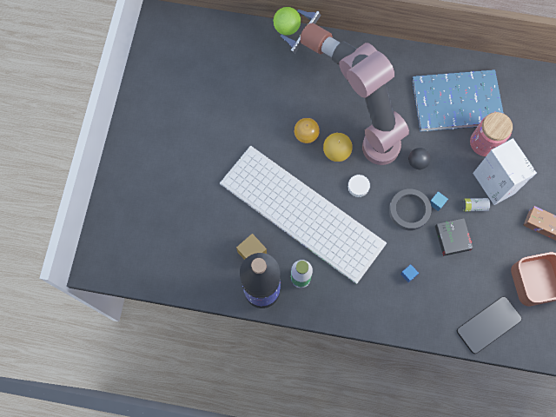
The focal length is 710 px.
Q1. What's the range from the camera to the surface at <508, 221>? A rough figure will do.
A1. 1.8 m

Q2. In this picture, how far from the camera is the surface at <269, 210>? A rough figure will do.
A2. 1.8 m

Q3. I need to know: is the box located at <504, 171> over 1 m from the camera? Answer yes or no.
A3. Yes

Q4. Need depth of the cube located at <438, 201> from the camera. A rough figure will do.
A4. 1.8 m

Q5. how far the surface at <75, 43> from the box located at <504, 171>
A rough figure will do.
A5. 1.7 m

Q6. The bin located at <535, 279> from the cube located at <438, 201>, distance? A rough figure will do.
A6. 0.3 m

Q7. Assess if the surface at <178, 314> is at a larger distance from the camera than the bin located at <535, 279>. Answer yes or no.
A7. Yes

